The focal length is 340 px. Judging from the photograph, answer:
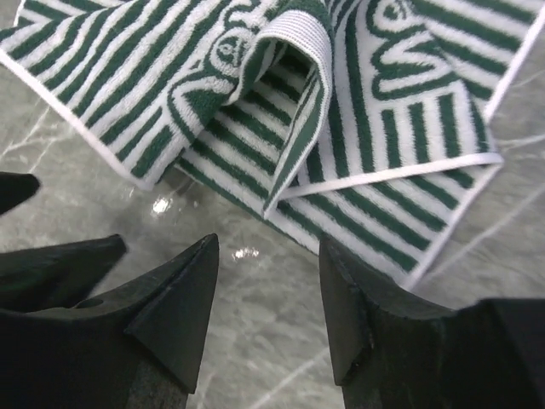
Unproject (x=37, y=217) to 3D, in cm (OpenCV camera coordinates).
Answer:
(-20.0, 1.2, 27.4)

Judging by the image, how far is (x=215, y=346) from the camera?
24.7 centimetres

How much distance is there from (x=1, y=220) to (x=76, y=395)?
0.31 metres

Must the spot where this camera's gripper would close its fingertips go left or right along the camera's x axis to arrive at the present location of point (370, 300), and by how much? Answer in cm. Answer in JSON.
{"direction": "right", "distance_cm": 2.7}

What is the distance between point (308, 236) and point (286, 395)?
120mm

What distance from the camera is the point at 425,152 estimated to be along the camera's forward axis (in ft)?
0.65

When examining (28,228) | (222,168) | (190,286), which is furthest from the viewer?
(28,228)

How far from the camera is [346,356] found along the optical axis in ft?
0.28

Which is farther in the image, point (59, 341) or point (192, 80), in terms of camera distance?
point (192, 80)

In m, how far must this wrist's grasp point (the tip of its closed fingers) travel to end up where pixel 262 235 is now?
0.09

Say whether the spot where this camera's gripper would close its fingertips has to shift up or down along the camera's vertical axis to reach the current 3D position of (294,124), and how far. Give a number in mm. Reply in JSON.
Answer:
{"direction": "up", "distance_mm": 64}

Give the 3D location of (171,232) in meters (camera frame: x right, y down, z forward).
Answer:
(-0.081, 0.022, 0.251)

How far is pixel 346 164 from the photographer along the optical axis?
0.688 feet

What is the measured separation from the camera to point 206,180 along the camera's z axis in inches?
9.00

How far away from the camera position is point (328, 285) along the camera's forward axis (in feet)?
0.39

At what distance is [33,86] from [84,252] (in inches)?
5.76

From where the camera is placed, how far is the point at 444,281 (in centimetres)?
21.5

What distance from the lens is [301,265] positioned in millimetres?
233

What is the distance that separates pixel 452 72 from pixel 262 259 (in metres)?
0.17

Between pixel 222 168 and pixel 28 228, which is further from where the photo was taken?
pixel 28 228

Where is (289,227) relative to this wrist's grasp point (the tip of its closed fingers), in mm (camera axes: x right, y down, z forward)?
(12, -2, 70)

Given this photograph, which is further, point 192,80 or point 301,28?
point 192,80

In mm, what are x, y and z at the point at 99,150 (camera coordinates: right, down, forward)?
(-113, -33, 208)

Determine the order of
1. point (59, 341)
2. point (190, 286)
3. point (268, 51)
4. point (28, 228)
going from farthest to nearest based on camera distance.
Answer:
point (28, 228) → point (268, 51) → point (190, 286) → point (59, 341)

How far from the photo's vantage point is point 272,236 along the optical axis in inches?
9.29

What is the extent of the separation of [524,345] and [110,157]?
222 mm

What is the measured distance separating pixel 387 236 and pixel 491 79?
116 millimetres
